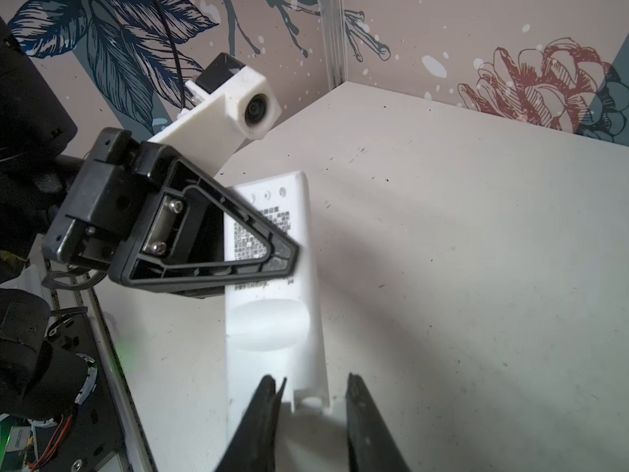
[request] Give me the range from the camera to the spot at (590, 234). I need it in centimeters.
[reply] I'd estimate 33.6 cm.
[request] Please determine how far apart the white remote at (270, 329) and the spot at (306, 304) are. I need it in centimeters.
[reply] Estimated: 2.1 cm.
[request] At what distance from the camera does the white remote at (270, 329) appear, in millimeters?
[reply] Maybe 130 mm.
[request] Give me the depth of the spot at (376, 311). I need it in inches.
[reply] Roughly 12.7 in from the viewpoint.
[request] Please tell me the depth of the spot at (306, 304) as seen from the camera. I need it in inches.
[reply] About 5.1 in.
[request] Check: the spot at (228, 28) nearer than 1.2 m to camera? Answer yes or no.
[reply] yes
